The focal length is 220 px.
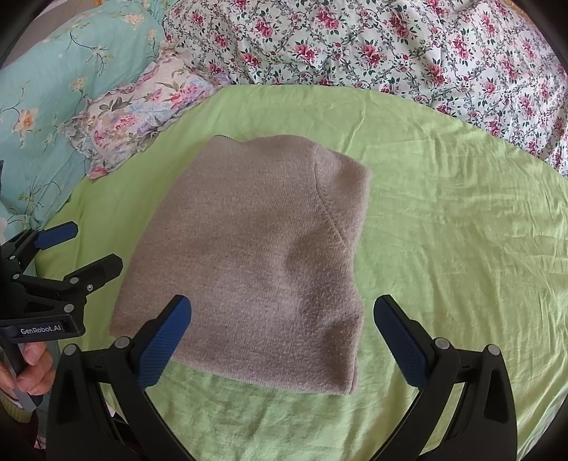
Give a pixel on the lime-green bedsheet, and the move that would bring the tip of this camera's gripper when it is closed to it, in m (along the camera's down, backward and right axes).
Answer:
[462, 248], offset (-0.019, -0.071, 0.220)

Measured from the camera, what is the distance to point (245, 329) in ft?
0.519

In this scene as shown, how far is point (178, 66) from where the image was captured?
426 millimetres

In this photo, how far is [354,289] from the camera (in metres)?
0.149

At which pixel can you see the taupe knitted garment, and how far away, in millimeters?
(256,262), 170 millimeters

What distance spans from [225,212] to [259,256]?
0.191 ft

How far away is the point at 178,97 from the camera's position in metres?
0.437

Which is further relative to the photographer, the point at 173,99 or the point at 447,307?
the point at 173,99

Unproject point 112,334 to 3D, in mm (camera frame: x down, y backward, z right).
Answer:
(99, -151, -166)

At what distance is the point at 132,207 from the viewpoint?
1.046 ft

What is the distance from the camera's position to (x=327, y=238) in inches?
6.74

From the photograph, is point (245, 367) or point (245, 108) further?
point (245, 108)

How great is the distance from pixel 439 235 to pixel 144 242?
33.4 centimetres

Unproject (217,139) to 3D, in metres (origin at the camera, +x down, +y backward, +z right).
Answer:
(-0.155, -0.323, -0.104)

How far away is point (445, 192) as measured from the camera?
25.3 cm

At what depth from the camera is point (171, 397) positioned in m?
0.152

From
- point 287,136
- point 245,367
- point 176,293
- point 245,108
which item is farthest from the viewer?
point 245,108

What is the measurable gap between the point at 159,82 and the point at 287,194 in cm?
52.3

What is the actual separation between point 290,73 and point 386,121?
0.265 m
